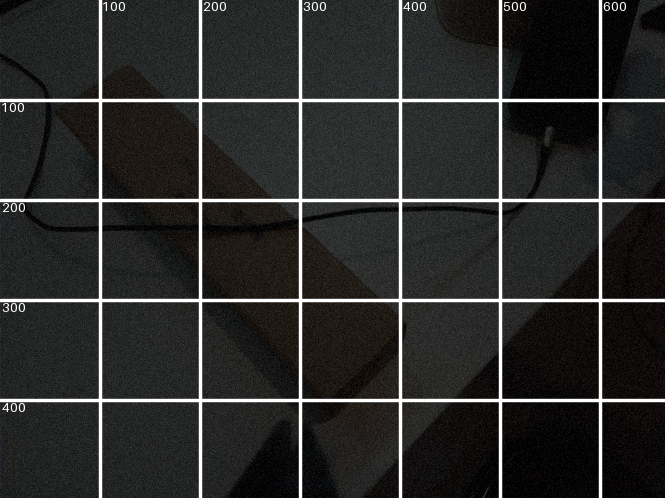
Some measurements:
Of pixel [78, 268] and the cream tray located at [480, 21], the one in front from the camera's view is pixel [78, 268].
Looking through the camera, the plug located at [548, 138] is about 40 cm away.
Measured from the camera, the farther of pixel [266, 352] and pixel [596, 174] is pixel [596, 174].
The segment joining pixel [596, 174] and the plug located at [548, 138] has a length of 5 cm.
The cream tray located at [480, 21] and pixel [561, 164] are 16 cm apart.
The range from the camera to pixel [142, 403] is 32 cm.
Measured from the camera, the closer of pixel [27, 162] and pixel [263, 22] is pixel [27, 162].
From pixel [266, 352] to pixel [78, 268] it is 16 cm.
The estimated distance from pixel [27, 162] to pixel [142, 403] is 24 cm.
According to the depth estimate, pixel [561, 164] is 40 cm from the camera.
